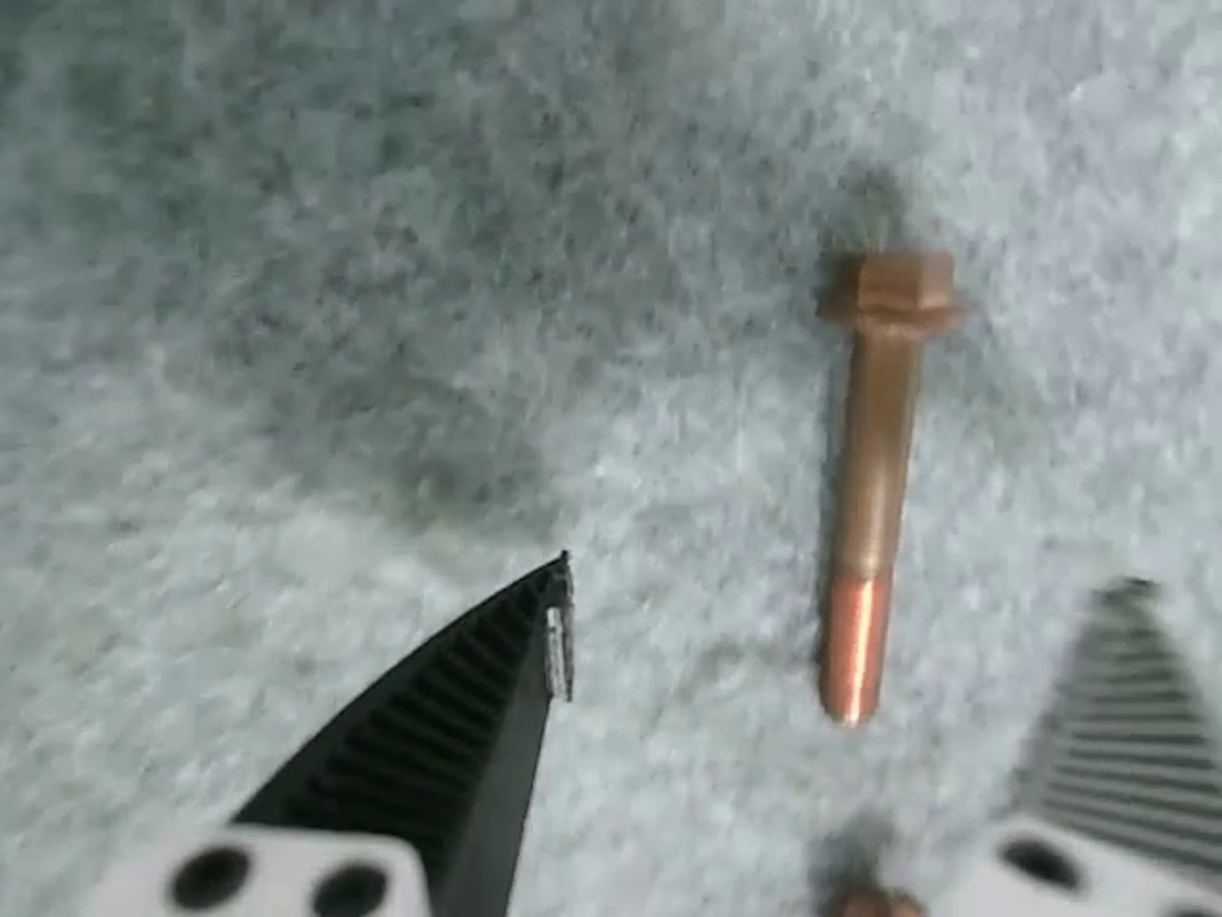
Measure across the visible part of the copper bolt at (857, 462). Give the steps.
Actual span ≈ 6.2 cm
Edge pixels: (821, 628), (906, 246)
Span in the image = √((906 − 821)² + (628 − 246)²) = 391 px
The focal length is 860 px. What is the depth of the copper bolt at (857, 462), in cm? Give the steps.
Distance from the camera = focal length × actual span / span in the image = 860 × 6.2 / 391 = 13.6 cm
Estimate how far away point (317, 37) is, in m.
0.11
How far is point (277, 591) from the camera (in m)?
0.12
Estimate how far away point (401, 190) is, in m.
0.12
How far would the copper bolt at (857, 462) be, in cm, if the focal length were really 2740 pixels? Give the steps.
Distance from the camera = focal length × actual span / span in the image = 2740 × 6.2 / 391 = 43.4 cm
